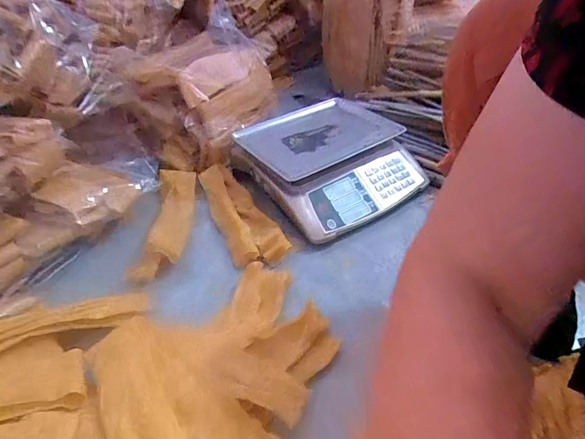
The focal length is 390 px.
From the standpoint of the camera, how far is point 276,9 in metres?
1.365

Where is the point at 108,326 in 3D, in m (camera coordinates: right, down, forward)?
(-0.278, 0.162, 0.596)

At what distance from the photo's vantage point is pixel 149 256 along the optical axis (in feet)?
2.248

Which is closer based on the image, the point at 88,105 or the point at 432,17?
the point at 88,105

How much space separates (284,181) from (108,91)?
49.6 cm

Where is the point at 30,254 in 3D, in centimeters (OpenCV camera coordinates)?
(-43.9, 5.9, 66.1)

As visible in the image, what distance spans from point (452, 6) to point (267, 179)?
1103 mm

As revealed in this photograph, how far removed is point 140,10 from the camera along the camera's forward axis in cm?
105.8

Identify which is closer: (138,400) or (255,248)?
(138,400)

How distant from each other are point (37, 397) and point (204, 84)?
0.672 m

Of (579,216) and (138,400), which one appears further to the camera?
(138,400)

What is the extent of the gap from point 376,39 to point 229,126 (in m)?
0.505

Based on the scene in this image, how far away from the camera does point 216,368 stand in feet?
1.706

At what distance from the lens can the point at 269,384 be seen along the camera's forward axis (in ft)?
1.718

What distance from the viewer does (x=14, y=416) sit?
1.496 feet

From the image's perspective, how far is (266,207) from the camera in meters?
0.818

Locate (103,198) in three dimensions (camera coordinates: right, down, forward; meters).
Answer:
(-0.359, -0.039, 0.750)

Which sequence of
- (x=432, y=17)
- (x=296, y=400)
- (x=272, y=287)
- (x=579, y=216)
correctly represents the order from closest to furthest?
(x=579, y=216) < (x=296, y=400) < (x=272, y=287) < (x=432, y=17)

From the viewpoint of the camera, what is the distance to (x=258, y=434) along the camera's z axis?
18.67 inches

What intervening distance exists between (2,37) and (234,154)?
0.470m

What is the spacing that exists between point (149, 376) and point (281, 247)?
32.5 centimetres

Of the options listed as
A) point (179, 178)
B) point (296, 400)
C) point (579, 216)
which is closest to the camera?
point (579, 216)

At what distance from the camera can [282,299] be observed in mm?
656
